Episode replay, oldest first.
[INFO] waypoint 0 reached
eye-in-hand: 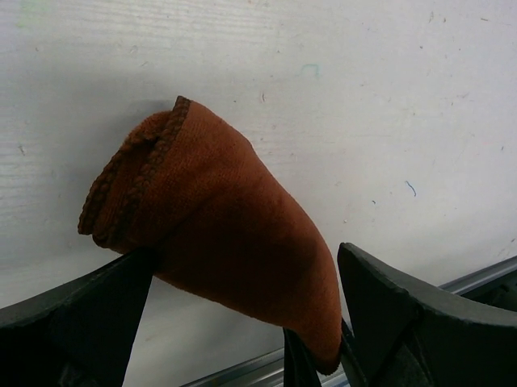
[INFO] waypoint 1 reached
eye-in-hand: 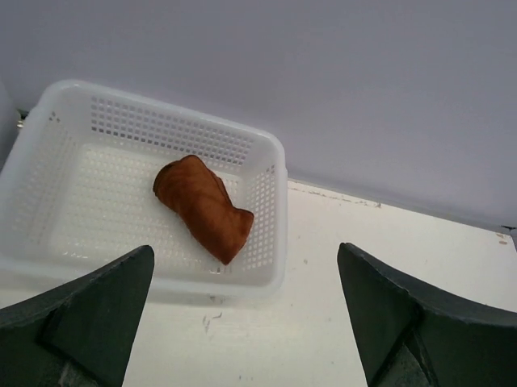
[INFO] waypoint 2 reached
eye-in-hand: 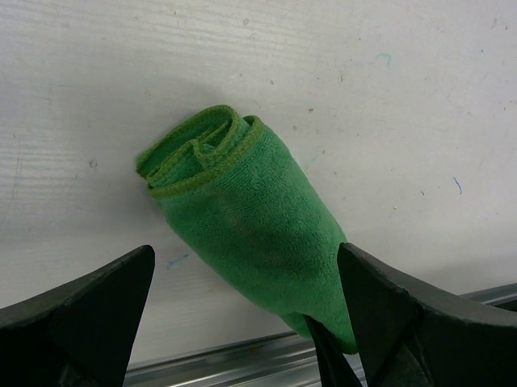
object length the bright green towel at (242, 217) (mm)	140
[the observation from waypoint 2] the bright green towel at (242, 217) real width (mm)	71
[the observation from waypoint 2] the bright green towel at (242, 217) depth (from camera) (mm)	158
